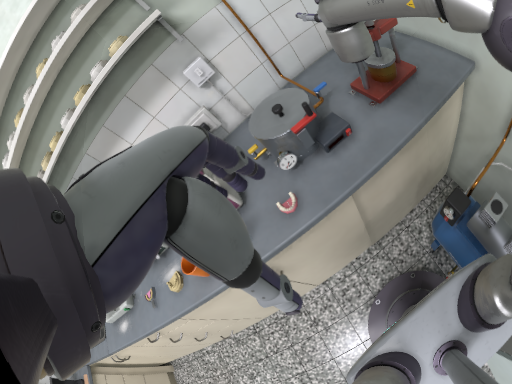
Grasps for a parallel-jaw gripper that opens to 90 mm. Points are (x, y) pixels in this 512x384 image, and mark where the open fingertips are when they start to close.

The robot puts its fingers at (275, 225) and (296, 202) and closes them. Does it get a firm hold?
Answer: No

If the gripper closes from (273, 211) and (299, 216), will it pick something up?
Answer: No

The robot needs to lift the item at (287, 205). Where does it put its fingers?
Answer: [[281, 217], [300, 192]]

